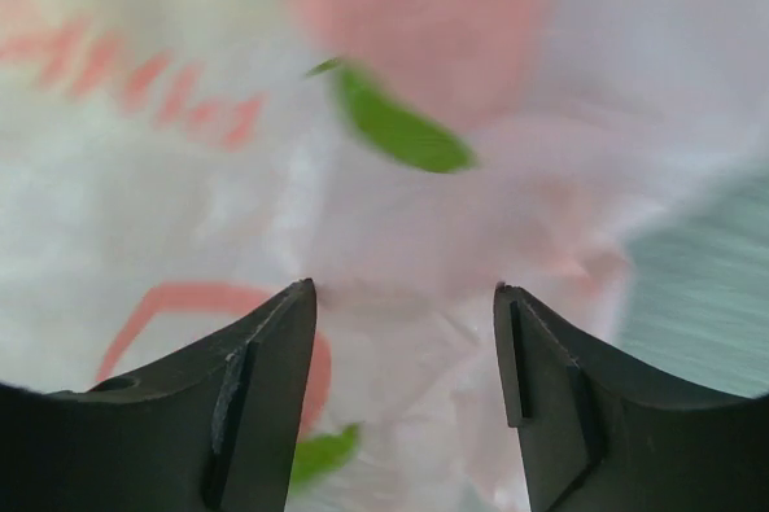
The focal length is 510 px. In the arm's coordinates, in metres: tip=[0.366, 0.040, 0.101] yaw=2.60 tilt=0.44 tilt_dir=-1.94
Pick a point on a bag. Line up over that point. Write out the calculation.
Bag: at (428, 186)
Going straight down, the gripper lands at: (428, 186)
Offset right in the picture ≈ 0.000 m
Offset up in the picture ≈ 0.000 m
Picture right, in the arm's axes = (cos(yaw), sin(yaw)) = (cos(2.60), sin(2.60)) = (-0.857, 0.516)
Picture up, in the arm's axes = (-sin(yaw), cos(yaw)) = (-0.516, -0.857)
Move = offset right × picture right + offset up × picture up = 0.000 × (-0.857, 0.516) + 0.000 × (-0.516, -0.857) = (0.000, 0.000) m
Goal = tip + move = (0.366, 0.040) + (0.000, 0.000) = (0.366, 0.040) m
Length of the move = √(0.000² + 0.000²) = 0.000 m
Lined up before the move (within 0.02 m)? 0.000 < 0.02, so yes
